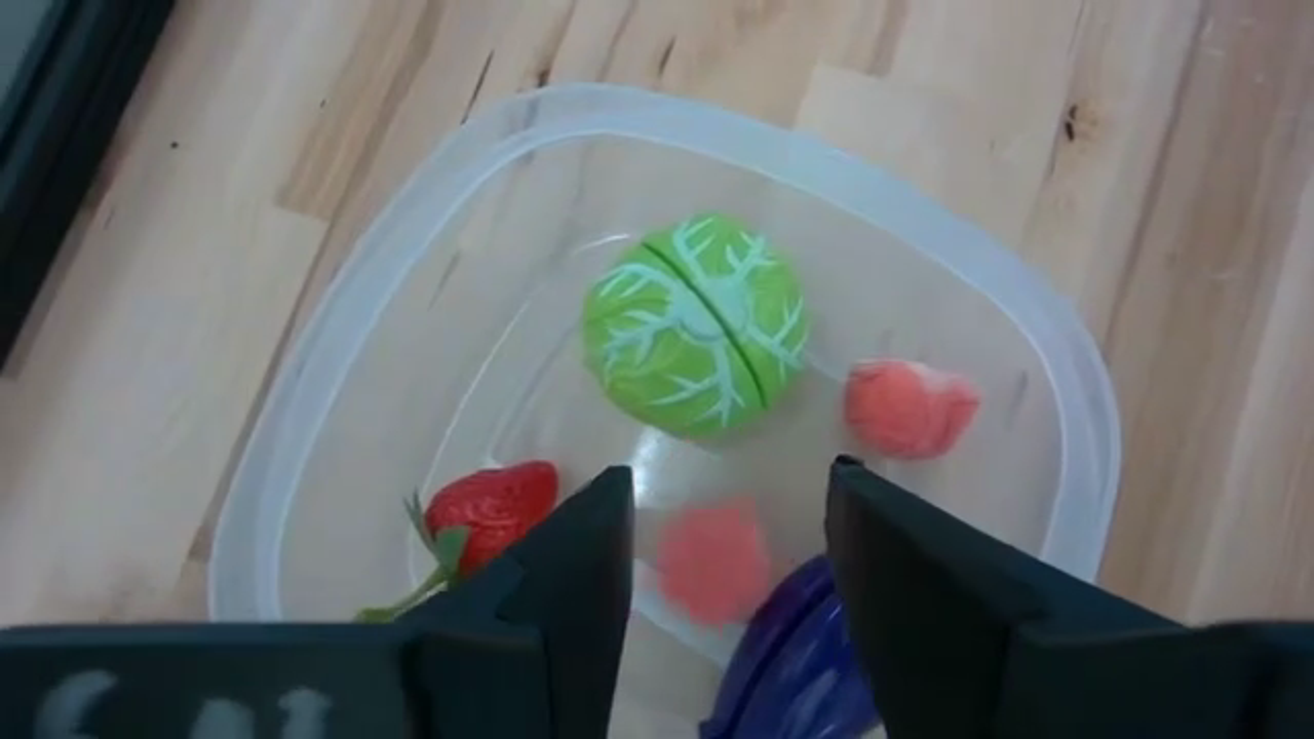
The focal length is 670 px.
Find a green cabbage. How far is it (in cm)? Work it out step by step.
Location: (697, 331)
Edge pixels: (620, 408), (775, 253)
Size in the image = √((775 - 620)² + (408 - 253)²) = 219 px
Actual size ≈ 4.8 cm
Depth = focal length · actual size / size in the image = 670 · 4.8 / 219 = 14.7 cm
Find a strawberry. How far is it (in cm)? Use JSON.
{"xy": [489, 506], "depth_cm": 15.6}
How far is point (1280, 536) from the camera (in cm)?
15.9
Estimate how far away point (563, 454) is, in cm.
18.4
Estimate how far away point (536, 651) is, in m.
0.055
